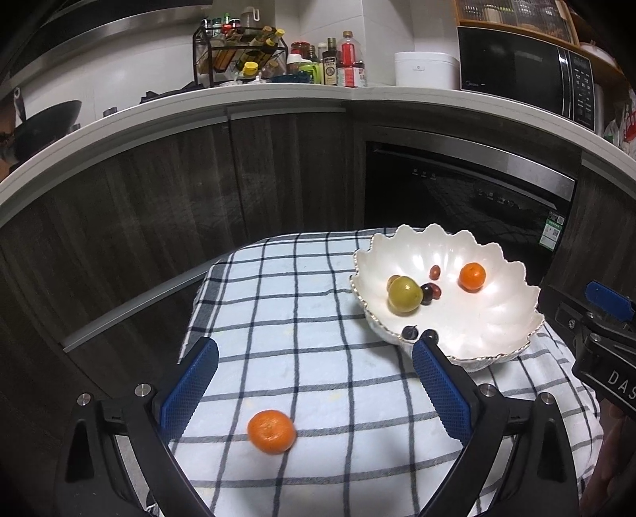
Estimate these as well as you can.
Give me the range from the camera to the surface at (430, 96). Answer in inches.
16.1

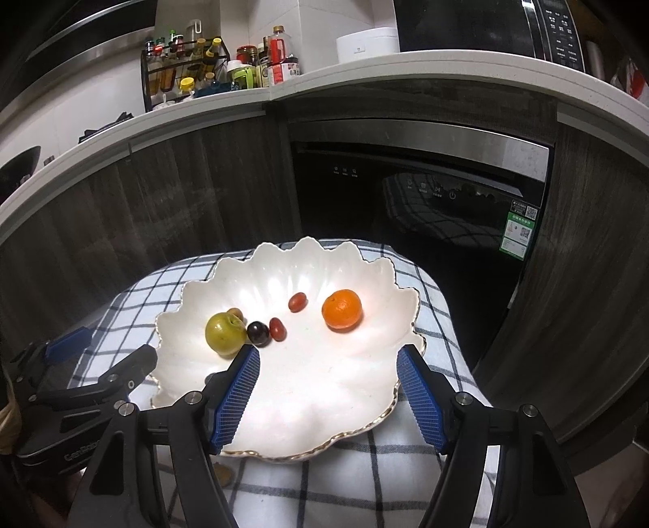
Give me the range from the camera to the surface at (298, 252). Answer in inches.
13.6

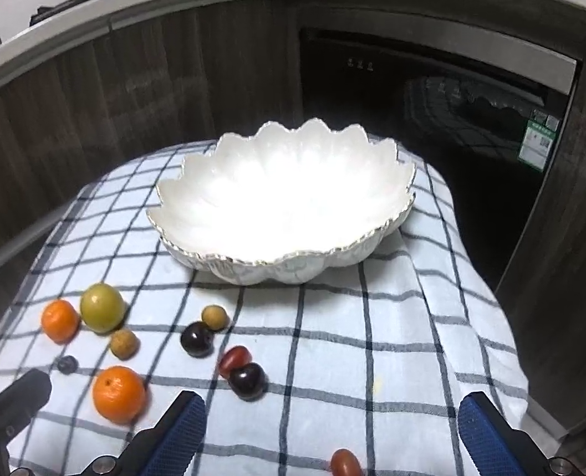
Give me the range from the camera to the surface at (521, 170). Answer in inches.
16.5

